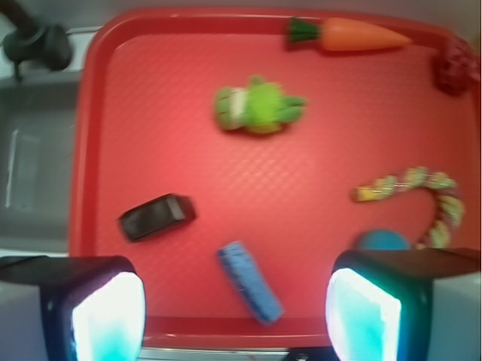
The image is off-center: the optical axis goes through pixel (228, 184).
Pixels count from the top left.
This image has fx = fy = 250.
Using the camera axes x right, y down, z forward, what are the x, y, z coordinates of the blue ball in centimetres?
(12.8, 4.5, 19.4)
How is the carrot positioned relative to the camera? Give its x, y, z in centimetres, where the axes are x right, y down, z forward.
(10.5, -14.3, 22.6)
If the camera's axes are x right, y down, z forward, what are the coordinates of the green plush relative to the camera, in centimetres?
(2.4, -6.1, 20.1)
